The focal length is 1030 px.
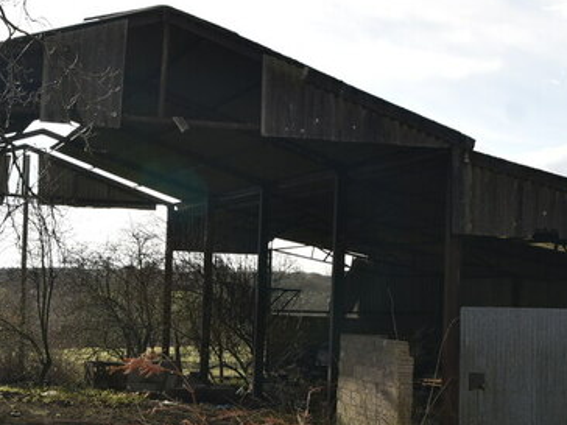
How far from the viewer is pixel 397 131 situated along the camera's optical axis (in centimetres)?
1406

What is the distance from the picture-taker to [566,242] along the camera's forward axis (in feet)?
50.8

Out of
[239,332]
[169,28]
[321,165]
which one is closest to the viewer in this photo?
[169,28]

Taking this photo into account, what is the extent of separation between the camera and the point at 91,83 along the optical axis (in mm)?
12701

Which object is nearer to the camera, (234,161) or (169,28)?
(169,28)

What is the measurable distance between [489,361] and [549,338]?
3.58 feet

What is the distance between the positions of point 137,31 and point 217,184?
7480mm

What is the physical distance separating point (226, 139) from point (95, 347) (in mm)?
10052

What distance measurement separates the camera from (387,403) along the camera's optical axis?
46.5ft

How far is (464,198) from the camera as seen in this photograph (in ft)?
46.7

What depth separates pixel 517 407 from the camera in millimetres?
14649

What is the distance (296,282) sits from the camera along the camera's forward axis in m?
43.0

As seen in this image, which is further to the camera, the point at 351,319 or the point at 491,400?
the point at 351,319

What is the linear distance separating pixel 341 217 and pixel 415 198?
1716mm

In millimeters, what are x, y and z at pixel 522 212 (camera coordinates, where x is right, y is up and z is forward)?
(3314, 1, 14539)

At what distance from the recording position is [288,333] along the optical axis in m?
22.7

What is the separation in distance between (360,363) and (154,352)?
25.8 feet

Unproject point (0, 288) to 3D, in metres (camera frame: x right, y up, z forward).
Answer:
(-7.96, -2.15, 28.79)

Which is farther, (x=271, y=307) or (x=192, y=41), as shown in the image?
(x=271, y=307)

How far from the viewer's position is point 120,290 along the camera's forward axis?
80.2ft

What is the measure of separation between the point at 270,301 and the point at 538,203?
8.05 meters

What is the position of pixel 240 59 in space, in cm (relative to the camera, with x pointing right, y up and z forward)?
(-60, 212, 1435)

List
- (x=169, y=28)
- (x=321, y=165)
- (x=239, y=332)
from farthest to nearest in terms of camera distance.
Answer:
(x=239, y=332) > (x=321, y=165) > (x=169, y=28)
